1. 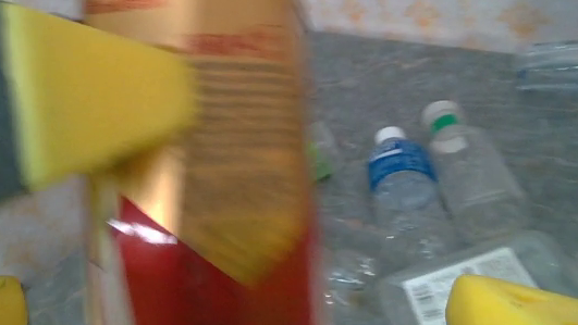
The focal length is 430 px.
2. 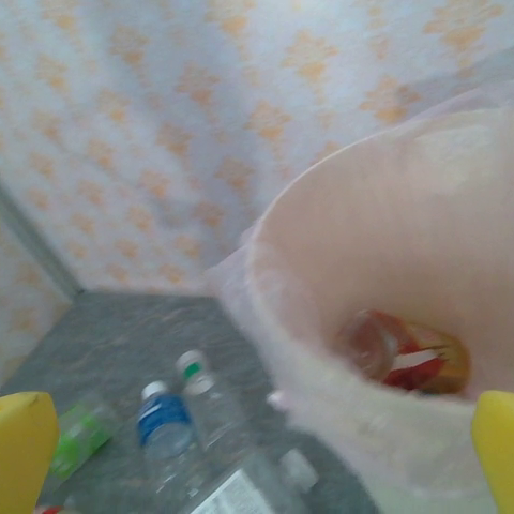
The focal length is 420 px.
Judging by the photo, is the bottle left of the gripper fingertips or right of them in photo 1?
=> right
